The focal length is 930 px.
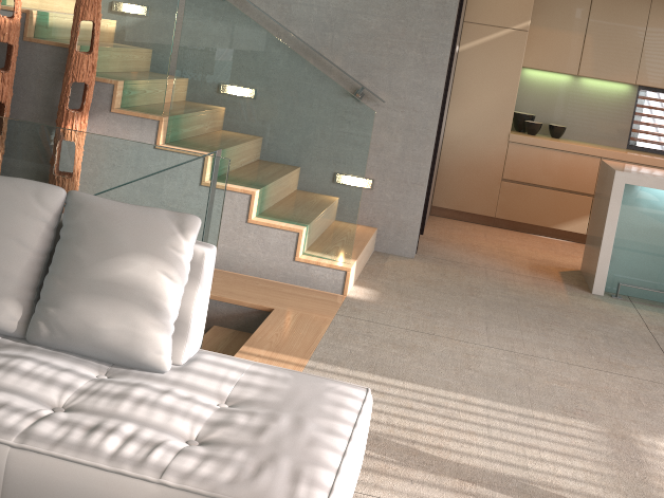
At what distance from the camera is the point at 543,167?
8.73 m

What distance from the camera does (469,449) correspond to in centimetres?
379

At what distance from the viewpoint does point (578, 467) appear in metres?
3.81

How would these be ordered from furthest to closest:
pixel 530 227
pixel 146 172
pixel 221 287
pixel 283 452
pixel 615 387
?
pixel 530 227, pixel 221 287, pixel 615 387, pixel 146 172, pixel 283 452

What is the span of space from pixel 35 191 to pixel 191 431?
3.22 ft

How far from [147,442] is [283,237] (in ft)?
10.8

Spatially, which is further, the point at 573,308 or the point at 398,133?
the point at 398,133

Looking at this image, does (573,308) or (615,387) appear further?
(573,308)

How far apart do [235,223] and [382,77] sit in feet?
5.97

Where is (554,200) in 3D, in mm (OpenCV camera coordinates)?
(2063, -458, 8772)

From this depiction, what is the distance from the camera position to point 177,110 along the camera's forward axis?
571cm

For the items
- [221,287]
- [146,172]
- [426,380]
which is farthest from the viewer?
[221,287]

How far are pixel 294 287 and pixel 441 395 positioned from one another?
1592 millimetres

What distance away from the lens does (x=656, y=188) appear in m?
6.64

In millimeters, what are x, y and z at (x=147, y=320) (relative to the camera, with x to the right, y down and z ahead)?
(-565, 218, 2890)

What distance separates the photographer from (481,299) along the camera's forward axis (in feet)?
20.1

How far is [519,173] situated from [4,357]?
6.65 metres

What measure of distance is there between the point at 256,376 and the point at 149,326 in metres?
0.39

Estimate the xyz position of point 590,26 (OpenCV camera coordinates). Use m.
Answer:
(2.41, -2.07, 8.63)

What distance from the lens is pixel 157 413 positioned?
2.61 meters

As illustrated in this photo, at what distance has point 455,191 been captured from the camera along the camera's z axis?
890cm

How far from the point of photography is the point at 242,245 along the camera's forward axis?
5.72 metres
